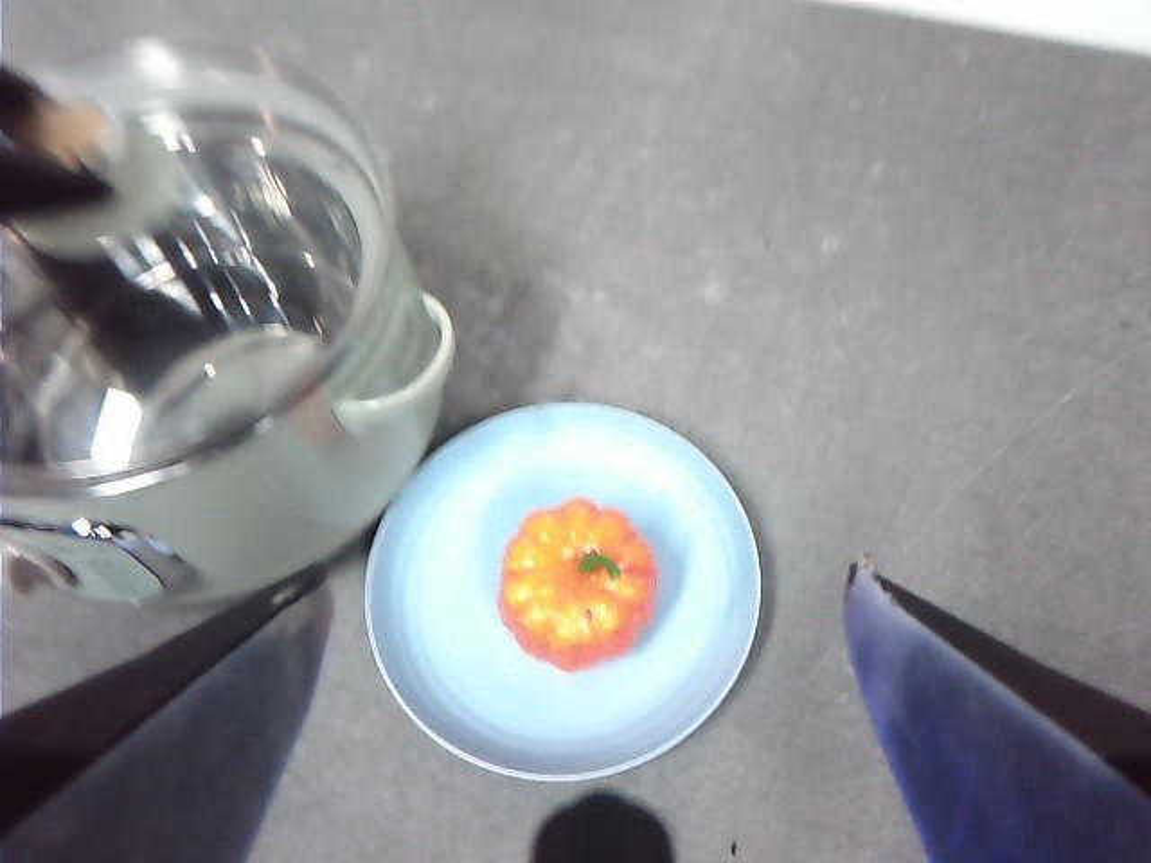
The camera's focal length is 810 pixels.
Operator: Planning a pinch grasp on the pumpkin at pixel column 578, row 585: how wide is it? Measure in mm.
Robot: I'd put it at 76mm.
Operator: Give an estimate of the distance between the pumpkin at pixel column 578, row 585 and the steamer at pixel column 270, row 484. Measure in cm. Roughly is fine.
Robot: That's roughly 14cm.
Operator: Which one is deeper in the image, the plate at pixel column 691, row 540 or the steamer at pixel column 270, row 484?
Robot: I'd go with the plate.
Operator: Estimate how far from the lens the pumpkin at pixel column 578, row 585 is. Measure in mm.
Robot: Its depth is about 372mm.
